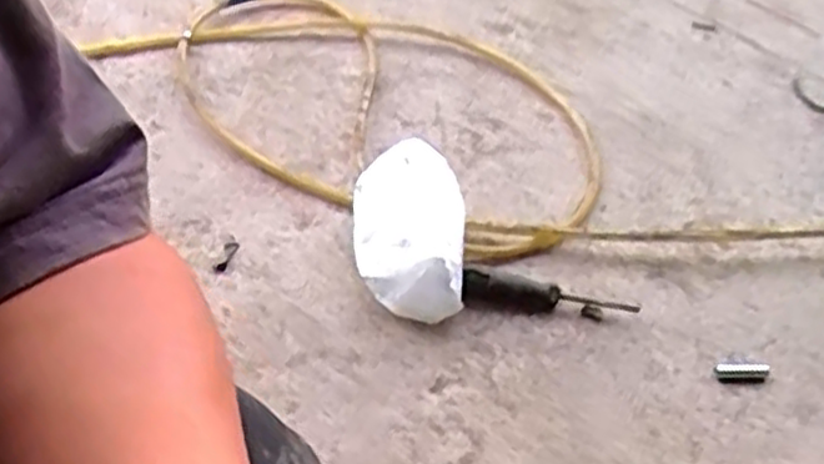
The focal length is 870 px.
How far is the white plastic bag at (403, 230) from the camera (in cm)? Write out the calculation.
Edge pixels: (413, 136), (413, 320)
Physical span ≈ 19.1 cm
Span in the image = 320 - 136 = 184 px
Depth = focal length · physical span / span in the image = 870 · 19.1 / 184 = 90.3 cm
